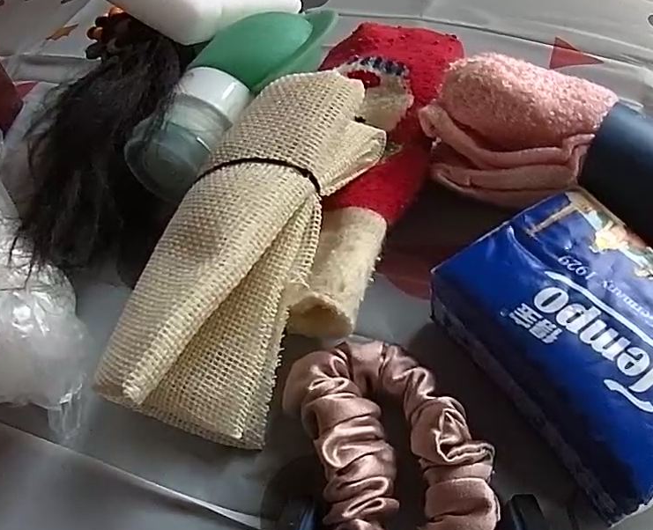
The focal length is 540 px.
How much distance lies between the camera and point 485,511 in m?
0.097

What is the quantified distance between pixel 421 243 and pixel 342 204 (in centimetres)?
2.9

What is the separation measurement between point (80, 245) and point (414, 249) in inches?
3.91

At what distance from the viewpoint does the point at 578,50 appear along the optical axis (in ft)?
0.708

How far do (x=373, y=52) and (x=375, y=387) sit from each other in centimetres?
12.2

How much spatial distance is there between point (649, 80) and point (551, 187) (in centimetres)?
11.6

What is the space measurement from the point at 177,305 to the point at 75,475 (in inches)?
2.47

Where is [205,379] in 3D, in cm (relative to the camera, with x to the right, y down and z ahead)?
(-2.8, 2.6, 12.1)

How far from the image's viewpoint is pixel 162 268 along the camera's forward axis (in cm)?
12.6

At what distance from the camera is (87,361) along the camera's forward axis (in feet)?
0.487

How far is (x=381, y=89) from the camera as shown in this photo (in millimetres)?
170

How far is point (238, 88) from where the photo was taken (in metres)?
0.167

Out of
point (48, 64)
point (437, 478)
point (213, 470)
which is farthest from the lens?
point (48, 64)

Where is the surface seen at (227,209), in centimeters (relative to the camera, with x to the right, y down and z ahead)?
(-2.3, -1.3, 12.4)

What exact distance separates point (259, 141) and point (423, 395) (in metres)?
0.076

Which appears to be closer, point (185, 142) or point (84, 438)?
point (84, 438)

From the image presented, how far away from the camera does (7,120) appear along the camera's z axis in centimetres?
24.6

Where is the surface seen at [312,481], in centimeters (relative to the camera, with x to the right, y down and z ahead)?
(-0.4, 5.0, 12.0)

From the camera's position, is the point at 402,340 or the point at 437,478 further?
the point at 402,340

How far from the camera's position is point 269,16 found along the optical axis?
182 millimetres

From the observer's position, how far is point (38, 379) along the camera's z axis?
11.9 centimetres

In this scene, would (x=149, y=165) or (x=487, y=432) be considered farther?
(x=149, y=165)

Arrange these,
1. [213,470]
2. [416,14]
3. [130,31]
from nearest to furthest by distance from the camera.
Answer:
[213,470], [130,31], [416,14]
